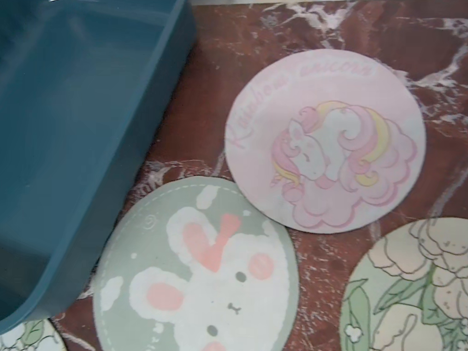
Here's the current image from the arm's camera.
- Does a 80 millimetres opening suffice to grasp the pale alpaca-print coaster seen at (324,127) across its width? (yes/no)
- no
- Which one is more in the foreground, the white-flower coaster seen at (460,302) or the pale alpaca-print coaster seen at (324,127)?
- the white-flower coaster
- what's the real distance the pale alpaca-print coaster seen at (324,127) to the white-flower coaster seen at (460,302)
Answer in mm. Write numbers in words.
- one hundred seventy-one millimetres
